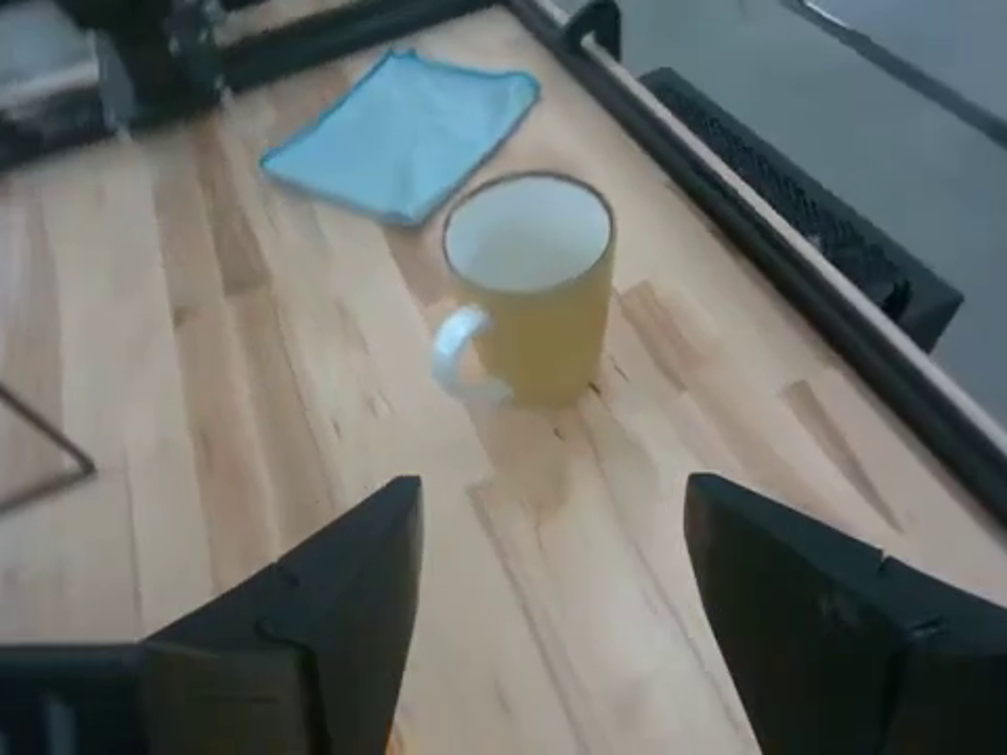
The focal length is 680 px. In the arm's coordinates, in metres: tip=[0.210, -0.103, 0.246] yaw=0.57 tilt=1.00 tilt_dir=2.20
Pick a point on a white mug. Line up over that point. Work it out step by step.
White mug: pixel (550, 315)
Spot straight below the gripper: (558, 748)
Error right in the image ≈ 0.006 m
Error up in the image ≈ 0.184 m
Image right, in the arm's axes = (cos(yaw), sin(yaw)) = (cos(0.57), sin(0.57)) = (0.842, 0.540)
Image up, in the arm's axes = (-sin(yaw), cos(yaw)) = (-0.540, 0.842)
Move = error right * image right + error up * image up = 0.006 * (0.842, 0.540) + 0.184 * (-0.540, 0.842) = (-0.094, 0.158) m
Target = tip + move = (0.210, -0.103) + (-0.094, 0.158) = (0.116, 0.055) m
Length of the move = sqrt((-0.094)^2 + 0.158^2) = 0.184 m
Lined up already (within 0.02 m)? 0.184 >= 0.02, so no
